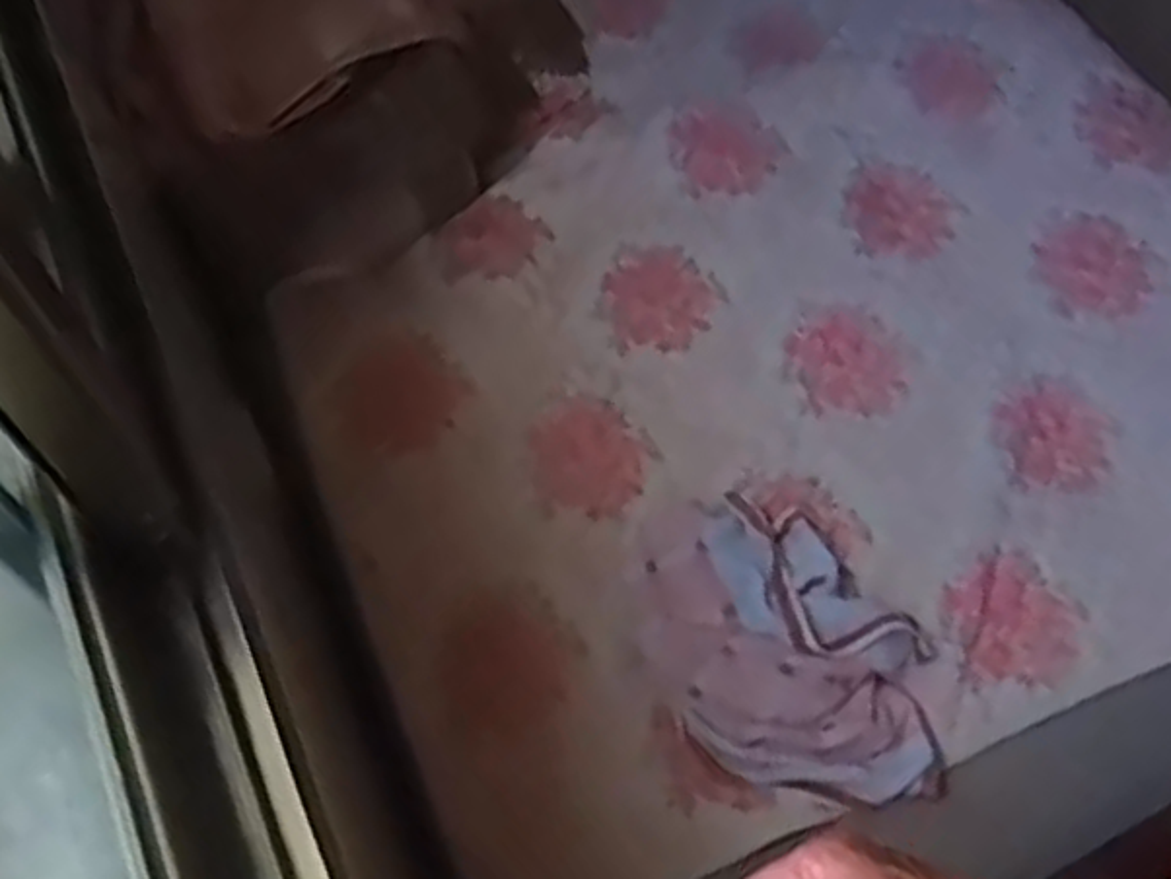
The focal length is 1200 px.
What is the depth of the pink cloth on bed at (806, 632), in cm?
101.9
